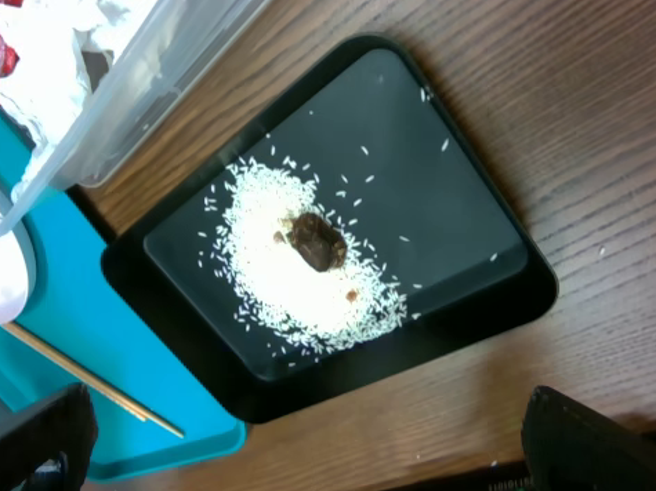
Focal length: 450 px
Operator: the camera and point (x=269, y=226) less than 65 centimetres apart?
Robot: Yes.
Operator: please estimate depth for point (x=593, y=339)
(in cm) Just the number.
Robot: 30.2
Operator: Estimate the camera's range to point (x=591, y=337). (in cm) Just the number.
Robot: 30.1
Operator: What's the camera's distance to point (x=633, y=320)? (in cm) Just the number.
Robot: 28.9
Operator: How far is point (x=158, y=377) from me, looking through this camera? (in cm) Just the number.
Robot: 43.1
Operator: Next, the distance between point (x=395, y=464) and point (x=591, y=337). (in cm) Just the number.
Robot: 20.6
